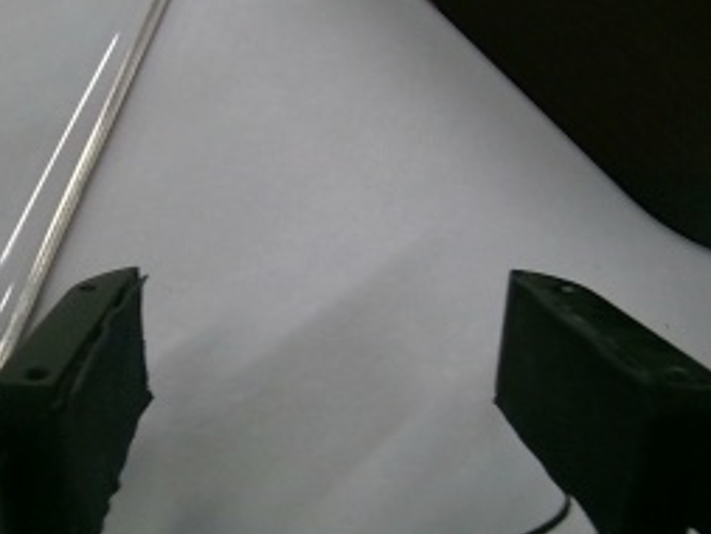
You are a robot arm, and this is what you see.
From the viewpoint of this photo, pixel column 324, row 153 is 5.6 in away.
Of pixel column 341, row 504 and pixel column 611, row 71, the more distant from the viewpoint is pixel column 611, row 71.
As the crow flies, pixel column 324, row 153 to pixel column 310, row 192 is 0.4 in.
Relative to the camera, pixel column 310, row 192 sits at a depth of 5.4 in.
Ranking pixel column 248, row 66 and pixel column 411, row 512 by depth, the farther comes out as pixel column 248, row 66.
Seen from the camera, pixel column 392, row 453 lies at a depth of 4.7 in.
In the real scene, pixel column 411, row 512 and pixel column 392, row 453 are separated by 0.4 in, point to point.
